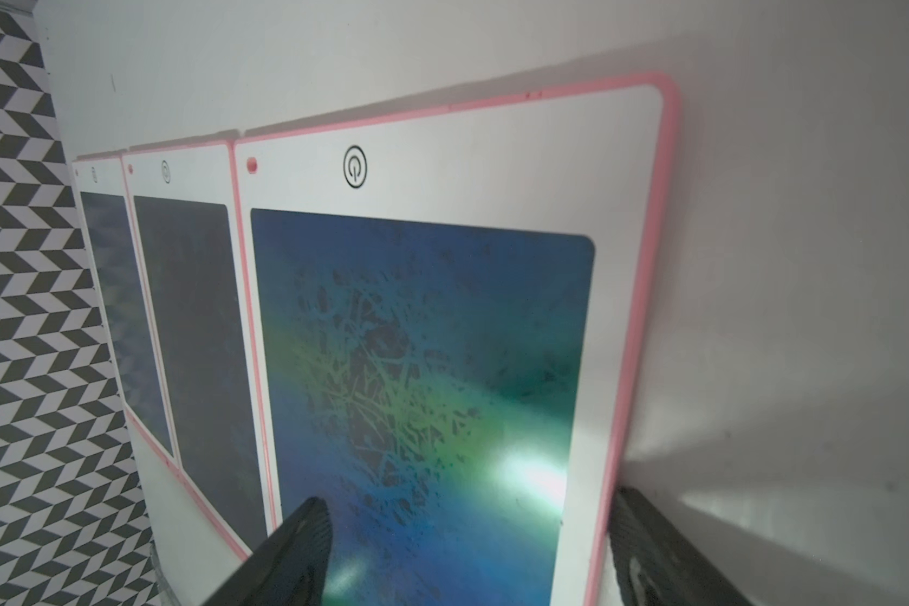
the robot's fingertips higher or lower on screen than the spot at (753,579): higher
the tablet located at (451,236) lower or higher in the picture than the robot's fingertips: higher
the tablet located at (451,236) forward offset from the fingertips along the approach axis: 1.6 in
